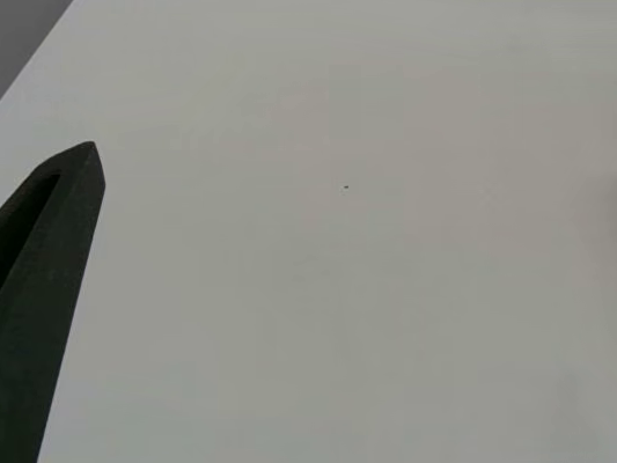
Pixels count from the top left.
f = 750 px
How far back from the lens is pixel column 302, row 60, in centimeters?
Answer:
54.7 centimeters.
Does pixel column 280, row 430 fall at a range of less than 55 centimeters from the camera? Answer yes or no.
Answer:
Yes.
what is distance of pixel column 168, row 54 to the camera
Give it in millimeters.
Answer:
541 millimeters.
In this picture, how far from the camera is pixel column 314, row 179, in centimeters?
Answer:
44.8 centimeters.
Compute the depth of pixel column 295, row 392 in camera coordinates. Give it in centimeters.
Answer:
33.9 centimeters.
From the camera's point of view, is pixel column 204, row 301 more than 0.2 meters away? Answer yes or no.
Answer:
Yes.
